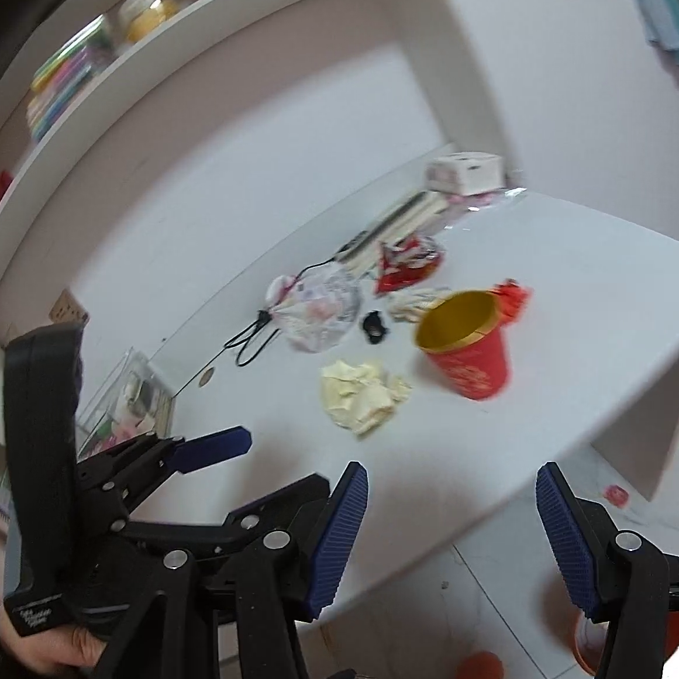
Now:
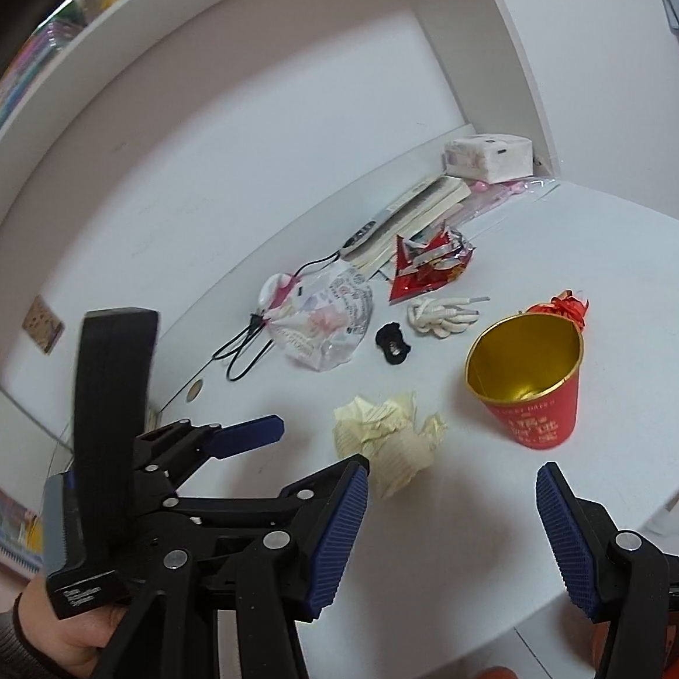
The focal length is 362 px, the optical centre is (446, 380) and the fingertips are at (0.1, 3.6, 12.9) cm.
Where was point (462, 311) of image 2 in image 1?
[427, 298]
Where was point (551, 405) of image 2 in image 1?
[476, 355]
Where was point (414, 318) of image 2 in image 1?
[390, 306]
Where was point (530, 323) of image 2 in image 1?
[465, 298]
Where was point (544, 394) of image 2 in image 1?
[466, 345]
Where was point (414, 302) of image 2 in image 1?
[393, 294]
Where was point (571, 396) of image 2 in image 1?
[498, 352]
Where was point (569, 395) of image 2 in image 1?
[495, 350]
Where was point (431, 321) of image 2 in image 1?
[403, 308]
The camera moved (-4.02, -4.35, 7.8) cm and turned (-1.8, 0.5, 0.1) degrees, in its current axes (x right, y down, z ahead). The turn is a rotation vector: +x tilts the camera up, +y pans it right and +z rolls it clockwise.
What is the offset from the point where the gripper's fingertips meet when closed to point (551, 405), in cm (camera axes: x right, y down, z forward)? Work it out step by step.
Match in image 1: (476, 355)
Lens distortion: small
Without the rotation = (476, 355) rotated by (1.8, -0.5, -0.1) degrees = (473, 344)
Disparity in x = 473 - 551 = -78 px
Pixels from centre = 473 - 446 = 27 px
Depth = (focal length * move right - pixels from centre * move ahead) / disparity = (362 * (-4.02) - 27 * 7.8) / (-78) = (-1455.24 - 210.6) / (-78) = -1665.84 / (-78) = 21.4 cm
Right of the camera ~ 6.4 cm
Down from the camera ~ 1.5 cm
From the fingertips = (right, down, depth) - fingertips = (6.4, 1.5, 21.4) - (0.1, 3.6, 12.9) = (6.3, -2.1, 8.5) cm
If I closed now, would that point be between the fingertips? no
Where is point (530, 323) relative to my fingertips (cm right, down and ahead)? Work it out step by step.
Match in image 1: (465, 298)
Lens distortion: small
Without the rotation = (465, 298) rotated by (1.8, -0.5, -0.1) degrees = (462, 286)
Disparity in x = 462 - 530 = -68 px
Pixels from centre = 462 - 446 = 16 px
Depth = (focal length * move right - pixels from centre * move ahead) / disparity = (362 * (-4.02) - 16 * 7.8) / (-68) = (-1455.24 - 124.8) / (-68) = -1580.04 / (-68) = 23.2 cm
Right of the camera ~ 5.6 cm
Down from the camera ~ -3.7 cm
From the fingertips = (right, down, depth) - fingertips = (5.6, -3.7, 23.2) - (0.1, 3.6, 12.9) = (5.5, -7.3, 10.3) cm
If I closed now, would that point be between the fingertips? no
